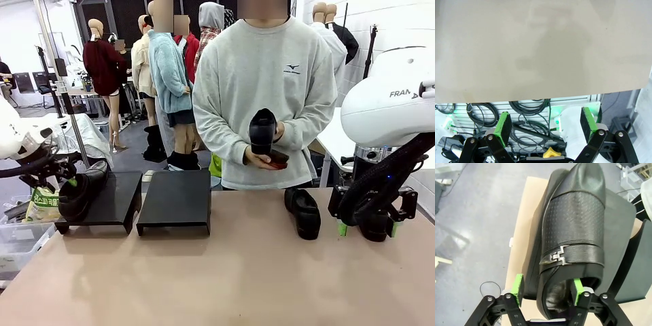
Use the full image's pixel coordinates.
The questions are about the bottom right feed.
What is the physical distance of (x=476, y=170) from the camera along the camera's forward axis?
3.420 ft

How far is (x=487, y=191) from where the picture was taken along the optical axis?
1081 mm

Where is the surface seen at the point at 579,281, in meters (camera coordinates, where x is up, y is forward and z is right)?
(-0.039, 0.123, 0.038)

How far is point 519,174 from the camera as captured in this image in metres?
1.133

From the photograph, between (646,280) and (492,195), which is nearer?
(646,280)

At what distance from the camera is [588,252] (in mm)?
135

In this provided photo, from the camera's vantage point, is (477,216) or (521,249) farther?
(477,216)

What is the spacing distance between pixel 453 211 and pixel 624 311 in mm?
1578

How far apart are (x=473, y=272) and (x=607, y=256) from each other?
47.62 inches

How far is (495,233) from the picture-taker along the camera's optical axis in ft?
3.640

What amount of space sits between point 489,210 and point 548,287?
1157mm

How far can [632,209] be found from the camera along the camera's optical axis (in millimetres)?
215

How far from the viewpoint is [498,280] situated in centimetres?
112.3

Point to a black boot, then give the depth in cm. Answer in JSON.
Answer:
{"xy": [574, 223], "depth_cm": 14.6}

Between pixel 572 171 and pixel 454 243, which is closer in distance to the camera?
pixel 572 171

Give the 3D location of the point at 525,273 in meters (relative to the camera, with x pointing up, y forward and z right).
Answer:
(-0.053, 0.225, -0.032)

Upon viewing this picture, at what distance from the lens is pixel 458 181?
3.309 ft

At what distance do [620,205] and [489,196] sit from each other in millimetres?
1198
